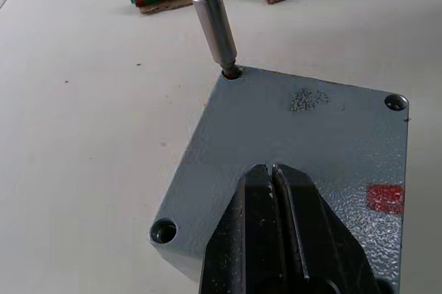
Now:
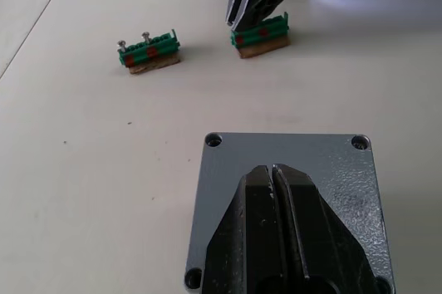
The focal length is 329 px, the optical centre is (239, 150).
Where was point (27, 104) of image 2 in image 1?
[24, 42]
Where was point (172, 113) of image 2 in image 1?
[186, 56]
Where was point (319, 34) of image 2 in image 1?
out of view
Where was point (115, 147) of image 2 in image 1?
[121, 90]
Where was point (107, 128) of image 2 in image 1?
[112, 69]
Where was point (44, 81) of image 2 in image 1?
[44, 19]
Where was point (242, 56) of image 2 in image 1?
[268, 2]
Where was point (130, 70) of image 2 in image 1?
[141, 9]
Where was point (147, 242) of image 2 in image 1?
[153, 193]
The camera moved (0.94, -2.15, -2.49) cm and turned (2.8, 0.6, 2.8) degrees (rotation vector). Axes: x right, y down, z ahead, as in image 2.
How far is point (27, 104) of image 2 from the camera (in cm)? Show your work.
In image 1: (24, 42)
Lens distortion: small
With the camera's turn undone = (24, 42) rotated by (-2.8, -0.6, -2.8) degrees = (17, 69)
Parallax in y = 69 - 104 = -35 px
Pixels from centre = 69 - 150 = -81 px
Depth = (focal length · move down - pixels from centre · move ahead) / parallax = (329 · (-2.15) - (-81) · (-2.49)) / (-35) = (-707.35 - 201.69) / (-35) = -909.04 / (-35) = 26.0 cm
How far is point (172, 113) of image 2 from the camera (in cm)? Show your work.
In image 1: (186, 56)
Lens distortion: small
With the camera's turn undone = (186, 56) rotated by (-2.8, -0.6, -2.8) degrees = (179, 76)
Parallax in y = 76 - 113 = -37 px
Pixels from centre = 76 - 150 = -74 px
Depth = (focal length · move down - pixels from centre · move ahead) / parallax = (329 · (-2.15) - (-74) · (-2.49)) / (-37) = (-707.35 - 184.26) / (-37) = -891.61 / (-37) = 24.1 cm
